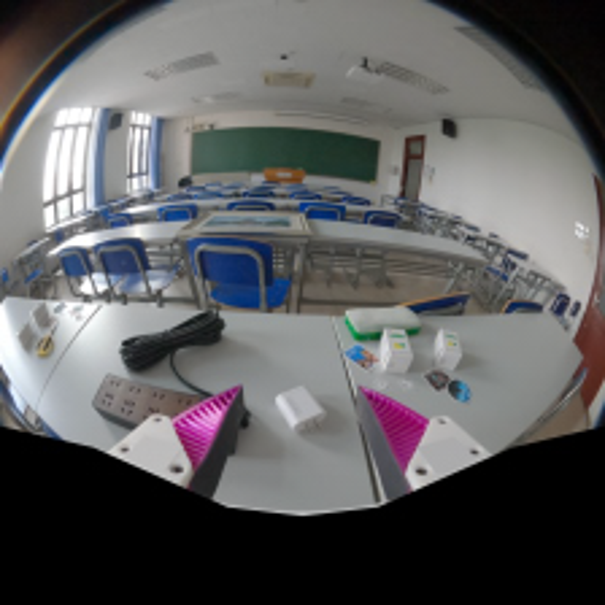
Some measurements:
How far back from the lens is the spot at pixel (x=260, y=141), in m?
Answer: It's about 5.420 metres away.
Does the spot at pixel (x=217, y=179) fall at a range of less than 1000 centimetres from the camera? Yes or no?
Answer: Yes
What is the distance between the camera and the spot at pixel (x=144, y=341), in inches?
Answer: Looks like 12.7 inches.
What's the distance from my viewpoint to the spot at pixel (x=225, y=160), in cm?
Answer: Roughly 557.2 centimetres from the viewpoint.
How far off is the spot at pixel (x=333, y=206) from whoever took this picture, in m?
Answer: 1.834 metres from the camera.
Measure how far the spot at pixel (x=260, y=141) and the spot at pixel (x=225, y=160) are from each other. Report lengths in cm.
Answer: Close to 112.5 centimetres.
